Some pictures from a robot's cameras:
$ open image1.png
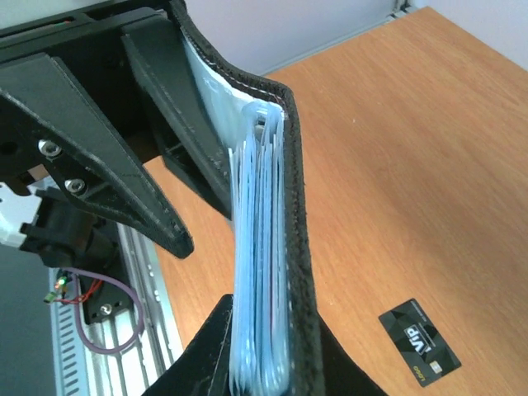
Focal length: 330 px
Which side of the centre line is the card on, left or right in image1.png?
right
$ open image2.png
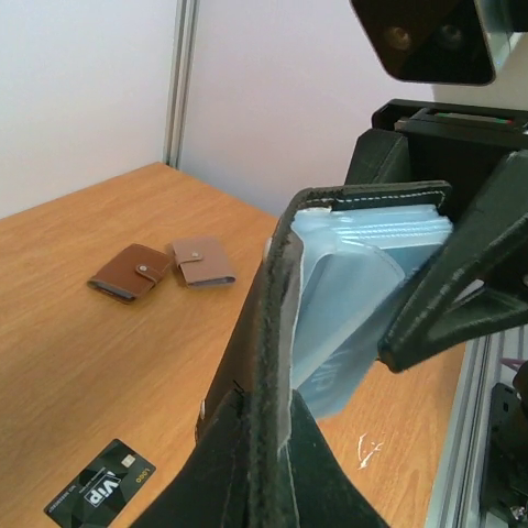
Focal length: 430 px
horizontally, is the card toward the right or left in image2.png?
left
